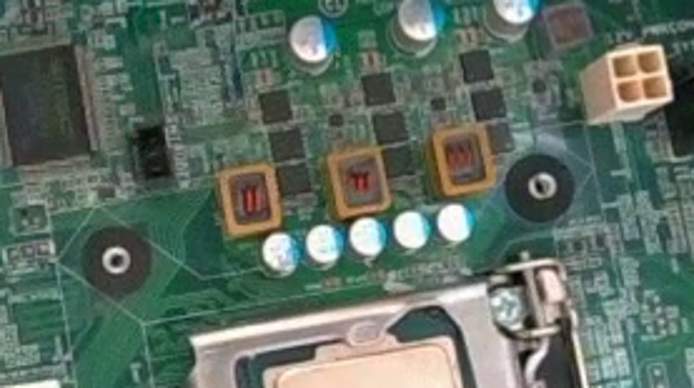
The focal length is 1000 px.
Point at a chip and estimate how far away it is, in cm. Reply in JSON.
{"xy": [41, 81], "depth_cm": 17.3}
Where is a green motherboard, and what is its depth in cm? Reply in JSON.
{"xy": [96, 73], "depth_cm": 17.6}
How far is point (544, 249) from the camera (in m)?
0.173
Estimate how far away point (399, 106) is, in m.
0.175
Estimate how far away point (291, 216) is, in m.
0.172
